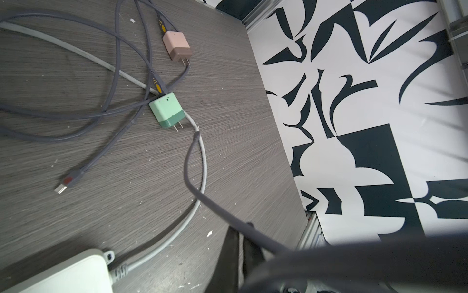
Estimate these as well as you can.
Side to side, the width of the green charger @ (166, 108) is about 0.04m.
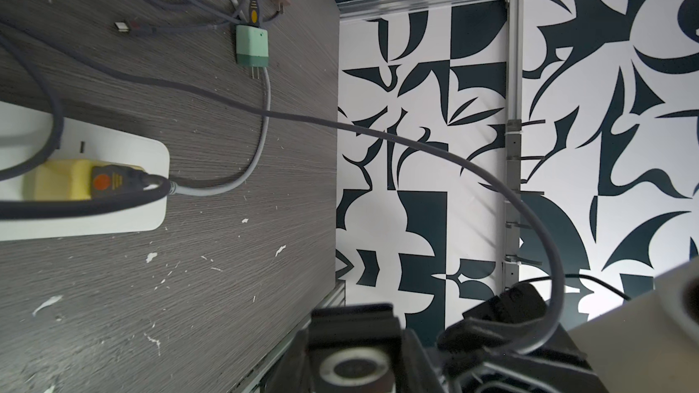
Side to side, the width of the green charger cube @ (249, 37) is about 0.04m.
